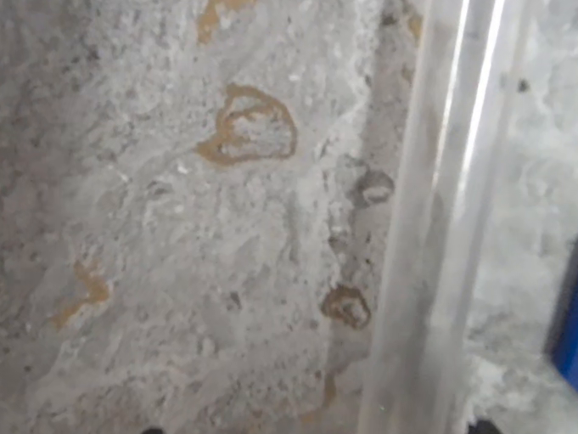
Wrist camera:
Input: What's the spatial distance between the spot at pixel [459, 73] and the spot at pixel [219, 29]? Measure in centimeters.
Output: They're about 3.9 centimeters apart.
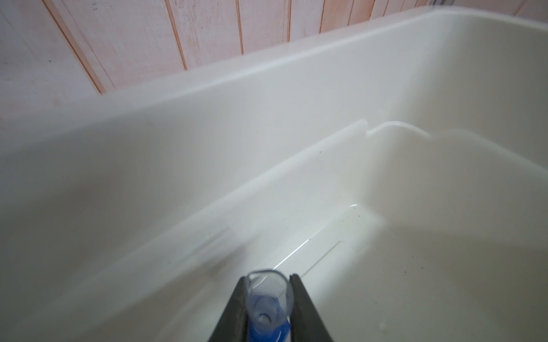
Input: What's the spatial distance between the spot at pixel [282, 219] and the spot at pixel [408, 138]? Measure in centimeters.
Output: They're about 12.5 centimeters apart.
